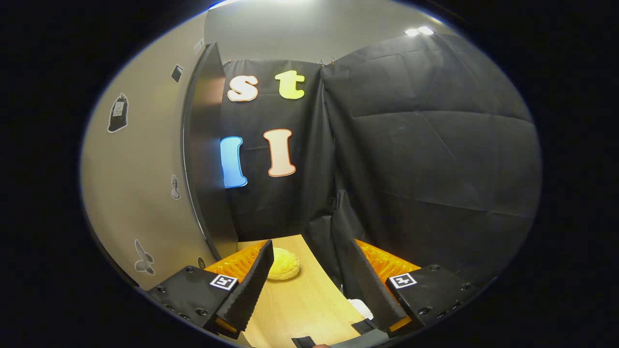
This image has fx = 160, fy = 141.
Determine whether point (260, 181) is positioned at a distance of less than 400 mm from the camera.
no

